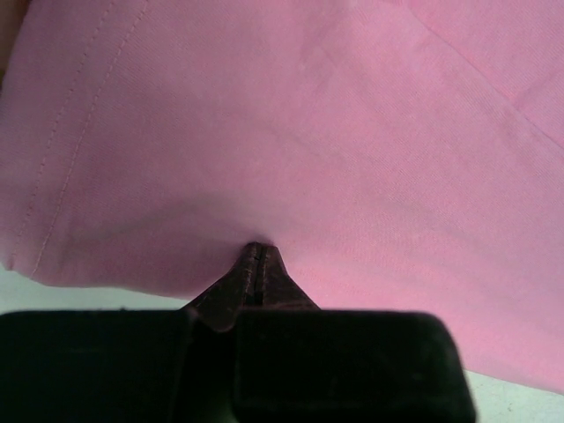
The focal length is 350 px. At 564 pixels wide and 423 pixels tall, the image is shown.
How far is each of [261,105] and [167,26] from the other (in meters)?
0.035

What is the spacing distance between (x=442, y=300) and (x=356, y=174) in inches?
3.66

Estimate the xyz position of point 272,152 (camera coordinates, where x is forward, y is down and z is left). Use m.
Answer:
(0.123, -0.022, 0.001)

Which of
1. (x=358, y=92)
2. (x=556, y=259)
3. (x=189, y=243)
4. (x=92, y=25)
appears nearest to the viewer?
(x=92, y=25)

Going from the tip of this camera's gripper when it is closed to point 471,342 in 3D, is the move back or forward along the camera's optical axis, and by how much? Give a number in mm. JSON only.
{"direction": "forward", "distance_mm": 48}

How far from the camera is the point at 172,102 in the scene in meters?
0.110

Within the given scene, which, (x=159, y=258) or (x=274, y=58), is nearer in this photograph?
(x=274, y=58)

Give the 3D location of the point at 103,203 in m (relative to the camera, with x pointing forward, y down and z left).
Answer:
(0.122, -0.004, 0.061)

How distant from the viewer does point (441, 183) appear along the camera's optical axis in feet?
0.454

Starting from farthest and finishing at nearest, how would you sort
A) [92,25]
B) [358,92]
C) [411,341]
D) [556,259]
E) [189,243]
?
1. [556,259]
2. [189,243]
3. [358,92]
4. [92,25]
5. [411,341]

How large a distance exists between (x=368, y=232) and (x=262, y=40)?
85 mm

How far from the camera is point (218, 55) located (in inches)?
4.12

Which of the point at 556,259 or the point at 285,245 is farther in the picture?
the point at 556,259

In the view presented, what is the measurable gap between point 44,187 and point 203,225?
5.6 cm

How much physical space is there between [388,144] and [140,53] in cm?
8.8

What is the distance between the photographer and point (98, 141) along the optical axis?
11.3cm

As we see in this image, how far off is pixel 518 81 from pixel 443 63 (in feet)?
0.101

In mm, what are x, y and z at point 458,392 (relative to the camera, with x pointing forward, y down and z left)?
(30, 16, -16)

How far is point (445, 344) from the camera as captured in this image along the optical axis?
3.3 centimetres

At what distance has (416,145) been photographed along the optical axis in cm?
13.0

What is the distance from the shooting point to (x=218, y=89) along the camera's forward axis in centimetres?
11.0

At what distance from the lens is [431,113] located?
0.408 ft

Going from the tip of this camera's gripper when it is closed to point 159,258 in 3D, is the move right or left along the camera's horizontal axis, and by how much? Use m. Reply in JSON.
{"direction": "left", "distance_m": 0.042}

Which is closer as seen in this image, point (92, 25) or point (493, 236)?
point (92, 25)

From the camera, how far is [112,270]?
14.0cm

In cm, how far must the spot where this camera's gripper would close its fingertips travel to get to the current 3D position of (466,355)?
14.7

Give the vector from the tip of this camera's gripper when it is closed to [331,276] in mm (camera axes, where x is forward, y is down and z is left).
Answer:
(9, 11, -31)
